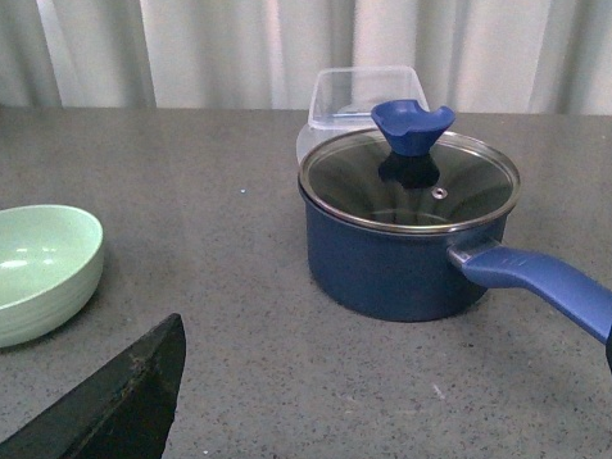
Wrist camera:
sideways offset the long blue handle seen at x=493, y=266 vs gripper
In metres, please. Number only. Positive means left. -0.078
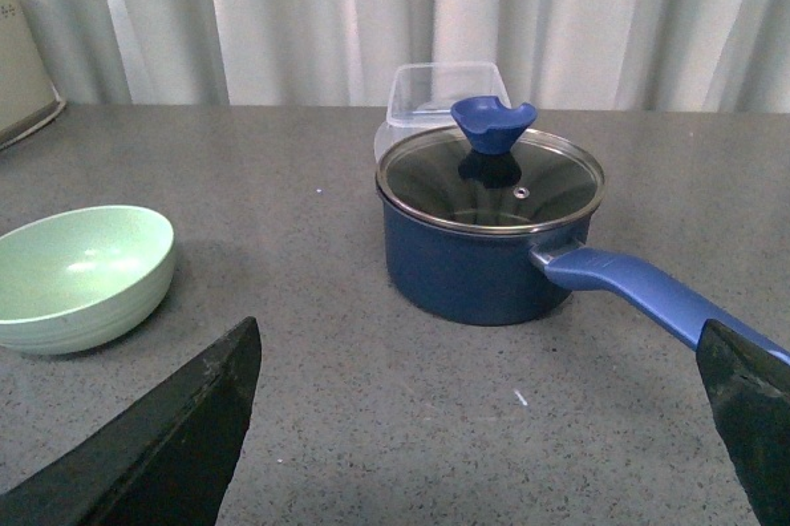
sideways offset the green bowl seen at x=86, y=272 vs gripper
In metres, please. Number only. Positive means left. +0.272
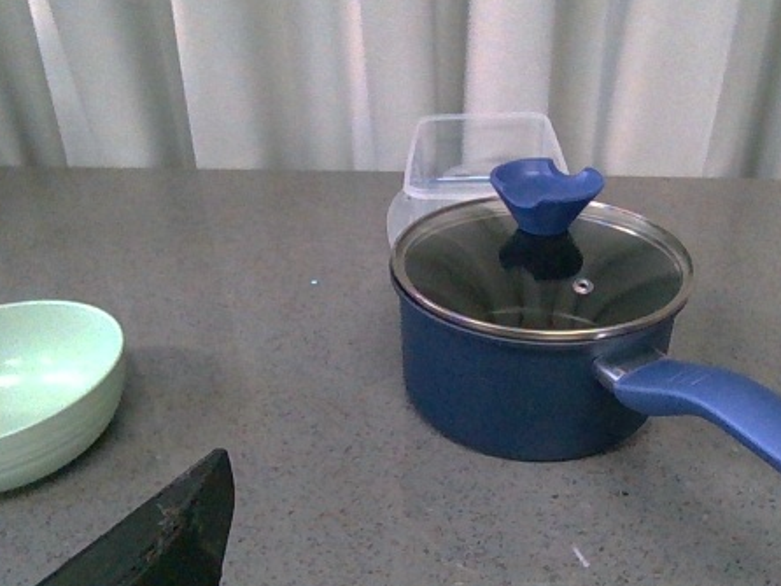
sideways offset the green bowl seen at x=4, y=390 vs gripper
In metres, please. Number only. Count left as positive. +0.272
